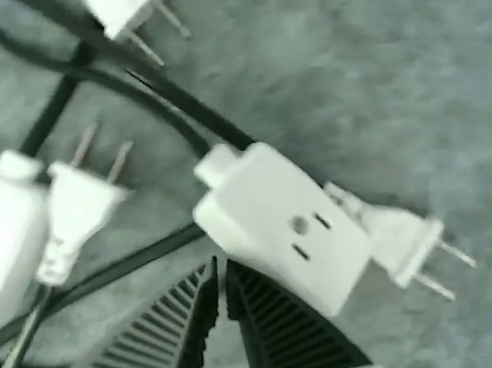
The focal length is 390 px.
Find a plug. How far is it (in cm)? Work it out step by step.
Position in the image: (264, 210)
Edges: (249, 266), (308, 177)
Size in pixels = √((308 - 249)² + (266 - 177)²) = 107 px
True size ≈ 3.1 cm
Depth = focal length × true size / size in pixels = 390 × 3.1 / 107 = 11.3 cm
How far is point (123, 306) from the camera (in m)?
0.14
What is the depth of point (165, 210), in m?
0.14
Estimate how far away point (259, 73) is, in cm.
12.9
